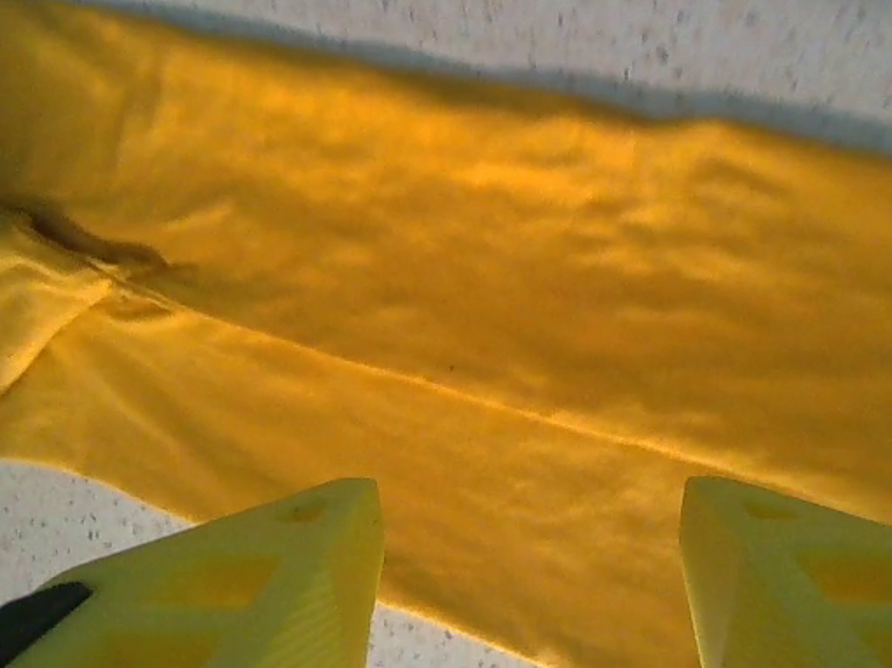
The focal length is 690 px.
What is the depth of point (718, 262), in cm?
21.6
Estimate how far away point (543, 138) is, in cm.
22.5
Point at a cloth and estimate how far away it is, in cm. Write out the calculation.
Pixel: (529, 309)
Endpoints: (455, 626), (551, 95)
Apparent size = sqrt((551 - 455)^2 + (626 - 95)^2) = 540 px
Physical size: about 20.2 cm
Distance from the camera = focal length * physical size / apparent size = 690 * 20.2 / 540 = 25.8 cm
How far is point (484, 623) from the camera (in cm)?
25.8
